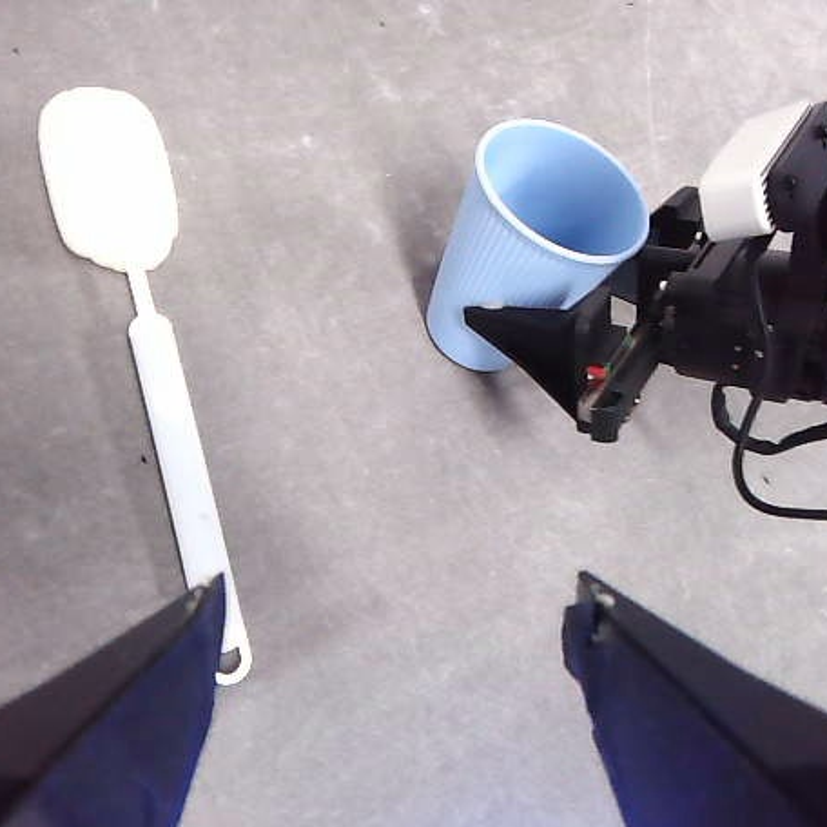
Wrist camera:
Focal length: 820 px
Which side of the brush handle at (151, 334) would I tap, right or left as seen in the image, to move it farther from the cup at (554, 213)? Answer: right
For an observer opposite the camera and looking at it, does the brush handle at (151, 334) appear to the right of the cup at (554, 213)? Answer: yes
